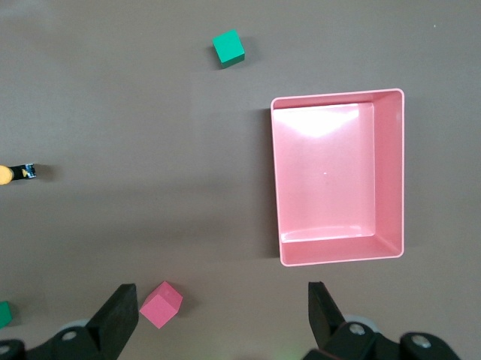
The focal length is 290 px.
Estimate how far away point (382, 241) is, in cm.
61.9
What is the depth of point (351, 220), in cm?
65.5
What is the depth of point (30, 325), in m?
0.693
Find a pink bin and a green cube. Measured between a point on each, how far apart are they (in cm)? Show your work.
Pink bin: pixel (340, 142), depth ≈ 62.8 cm
Green cube: pixel (228, 44), depth ≈ 55.2 cm
Offset across the image ≈ 29.7 cm
Depth offset = 62.8 - 55.2 = 7.6 cm
Straight-line distance = sqrt(offset across the image^2 + depth offset^2) = sqrt(29.7^2 + 7.6^2) = 30.7 cm
